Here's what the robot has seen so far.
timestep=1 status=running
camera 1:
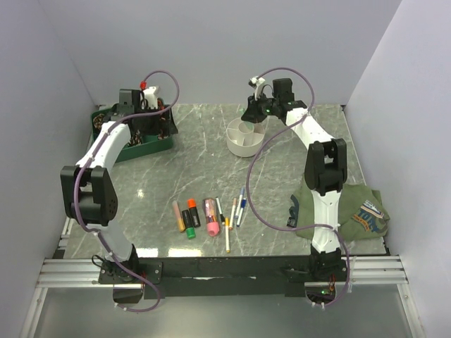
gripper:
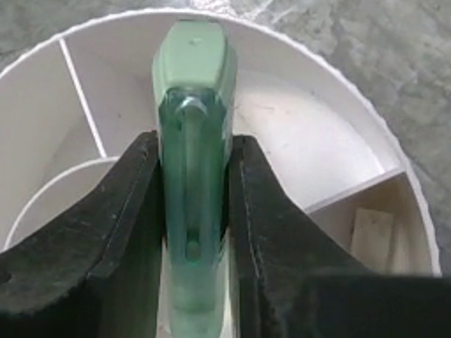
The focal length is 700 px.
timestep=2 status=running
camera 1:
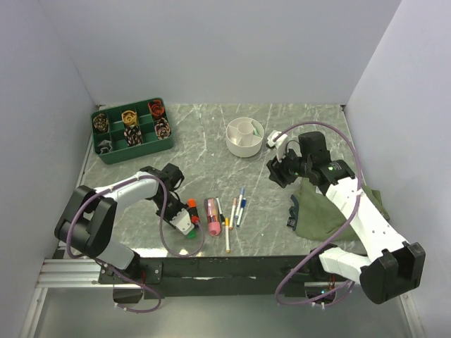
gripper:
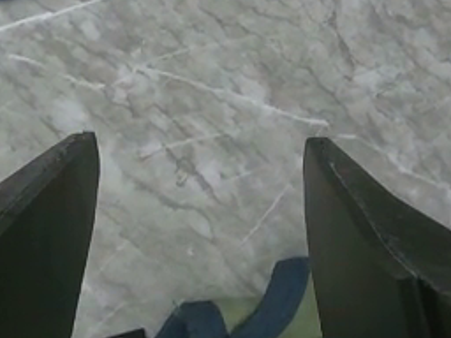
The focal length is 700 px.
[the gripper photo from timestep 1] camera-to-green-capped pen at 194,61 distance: 11.6 cm.
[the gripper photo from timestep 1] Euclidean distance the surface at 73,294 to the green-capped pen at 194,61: 5.6 cm.
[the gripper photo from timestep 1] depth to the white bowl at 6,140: 22.2 cm.
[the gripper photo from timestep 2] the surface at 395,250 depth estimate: 8.7 cm.
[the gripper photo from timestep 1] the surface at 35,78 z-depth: 21.1 cm.
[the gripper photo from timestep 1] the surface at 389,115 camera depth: 27.3 cm.
